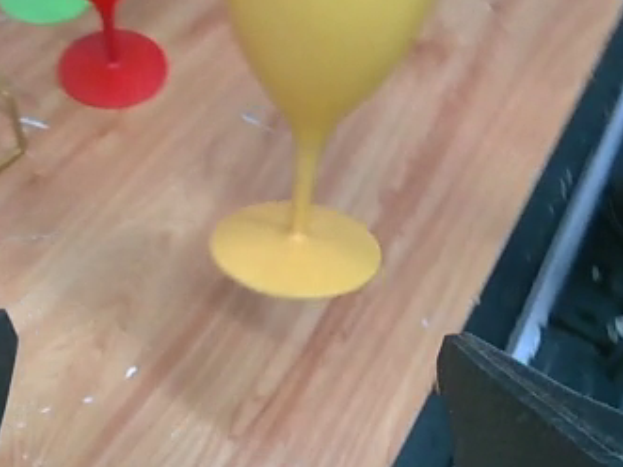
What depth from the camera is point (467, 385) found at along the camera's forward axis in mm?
135

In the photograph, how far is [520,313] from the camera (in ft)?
1.444

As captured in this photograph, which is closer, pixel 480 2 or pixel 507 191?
pixel 507 191

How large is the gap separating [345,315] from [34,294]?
171 millimetres

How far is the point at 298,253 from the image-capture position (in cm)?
31.3

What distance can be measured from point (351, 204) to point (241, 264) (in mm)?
164

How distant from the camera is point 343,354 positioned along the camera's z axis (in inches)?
15.70

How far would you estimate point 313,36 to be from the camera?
240mm

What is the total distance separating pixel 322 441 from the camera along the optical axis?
0.370m

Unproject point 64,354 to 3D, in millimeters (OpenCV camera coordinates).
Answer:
(-129, 63, 371)

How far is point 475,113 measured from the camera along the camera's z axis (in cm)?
51.9

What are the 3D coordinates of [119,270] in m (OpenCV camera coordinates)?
(-0.108, 0.021, 0.405)

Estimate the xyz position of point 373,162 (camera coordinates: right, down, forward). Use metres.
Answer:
(0.039, -0.045, 0.479)

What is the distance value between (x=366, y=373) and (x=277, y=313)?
58mm

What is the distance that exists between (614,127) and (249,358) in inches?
12.43

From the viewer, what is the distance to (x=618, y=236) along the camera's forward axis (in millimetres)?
462

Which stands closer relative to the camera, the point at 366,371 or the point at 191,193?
the point at 366,371

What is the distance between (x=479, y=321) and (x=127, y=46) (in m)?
0.294

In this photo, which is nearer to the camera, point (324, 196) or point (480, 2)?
point (324, 196)

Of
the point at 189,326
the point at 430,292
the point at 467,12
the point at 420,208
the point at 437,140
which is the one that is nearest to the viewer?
the point at 189,326

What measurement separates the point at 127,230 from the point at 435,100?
23.3cm

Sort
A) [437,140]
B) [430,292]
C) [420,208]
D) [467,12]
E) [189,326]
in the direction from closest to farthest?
[189,326], [430,292], [420,208], [437,140], [467,12]

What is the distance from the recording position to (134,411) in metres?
0.361
